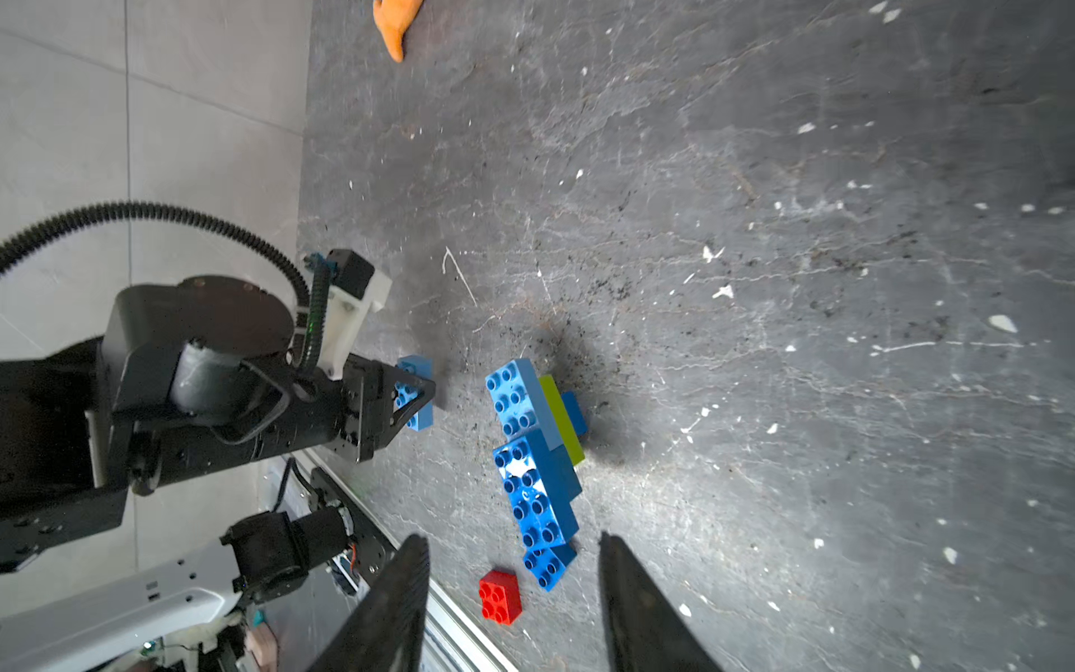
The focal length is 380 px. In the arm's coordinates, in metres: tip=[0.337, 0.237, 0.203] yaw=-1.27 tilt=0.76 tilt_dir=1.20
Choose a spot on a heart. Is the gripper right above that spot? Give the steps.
Heart: at (541, 483)
Where the gripper would land: (692, 414)
Error right in the picture ≈ -0.070 m
Error up in the picture ≈ -0.037 m
Picture right, in the arm's axes = (cos(yaw), sin(yaw)) = (cos(-1.27), sin(-1.27)) = (0.296, -0.955)
Picture up, in the arm's axes = (-sin(yaw), cos(yaw)) = (0.955, 0.296)
Move = error right * picture right + error up * picture up = -0.070 * (0.296, -0.955) + (-0.037) * (0.955, 0.296) = (-0.056, 0.056) m
New position = tip + move = (0.337, 0.237) + (-0.056, 0.056) = (0.281, 0.293) m
Length of the move = sqrt((-0.056)^2 + 0.056^2) = 0.079 m
Lined up (within 0.02 m)? 0.079 >= 0.02, so no
